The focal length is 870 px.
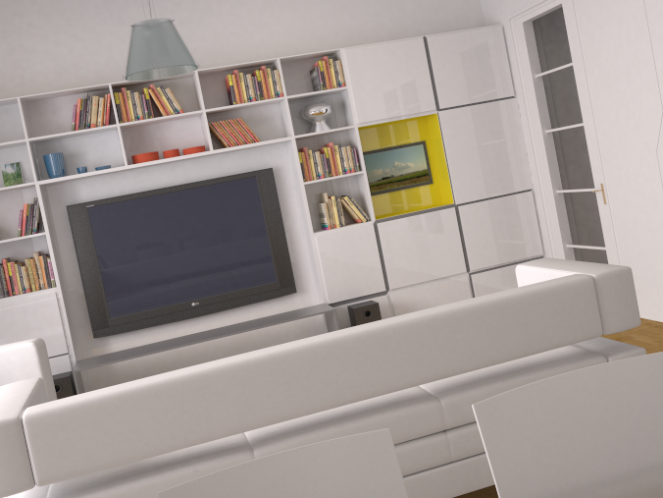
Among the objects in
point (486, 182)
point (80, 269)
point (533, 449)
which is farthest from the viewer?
point (486, 182)

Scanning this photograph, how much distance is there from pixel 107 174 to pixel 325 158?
1755 millimetres

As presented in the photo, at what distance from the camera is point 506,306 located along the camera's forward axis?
11.4ft

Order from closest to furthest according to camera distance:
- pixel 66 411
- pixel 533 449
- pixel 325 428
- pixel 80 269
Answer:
1. pixel 533 449
2. pixel 66 411
3. pixel 325 428
4. pixel 80 269

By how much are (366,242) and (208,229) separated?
130cm

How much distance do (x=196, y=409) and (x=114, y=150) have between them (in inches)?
169

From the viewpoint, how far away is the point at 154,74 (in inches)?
214

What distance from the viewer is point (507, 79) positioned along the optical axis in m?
7.49

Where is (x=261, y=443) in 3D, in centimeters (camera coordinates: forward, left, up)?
(334, 26, -73)

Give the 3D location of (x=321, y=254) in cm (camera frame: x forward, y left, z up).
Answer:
(719, 8, -5)

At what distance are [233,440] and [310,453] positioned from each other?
170 cm

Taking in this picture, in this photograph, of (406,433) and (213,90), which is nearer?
(406,433)

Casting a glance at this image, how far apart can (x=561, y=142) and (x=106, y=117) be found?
12.5ft

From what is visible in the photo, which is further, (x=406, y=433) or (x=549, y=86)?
(x=549, y=86)

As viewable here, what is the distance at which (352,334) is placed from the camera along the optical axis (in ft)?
11.0

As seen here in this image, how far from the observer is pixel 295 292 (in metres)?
7.39

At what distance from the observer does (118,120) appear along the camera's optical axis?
6818 mm

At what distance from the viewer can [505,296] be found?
3.48 m

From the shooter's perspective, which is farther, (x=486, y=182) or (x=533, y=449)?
(x=486, y=182)

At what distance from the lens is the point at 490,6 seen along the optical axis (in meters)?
7.63

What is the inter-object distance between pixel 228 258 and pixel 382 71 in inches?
79.6

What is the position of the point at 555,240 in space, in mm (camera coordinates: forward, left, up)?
(7366, -1922, 75)

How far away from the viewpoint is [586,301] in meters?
3.54
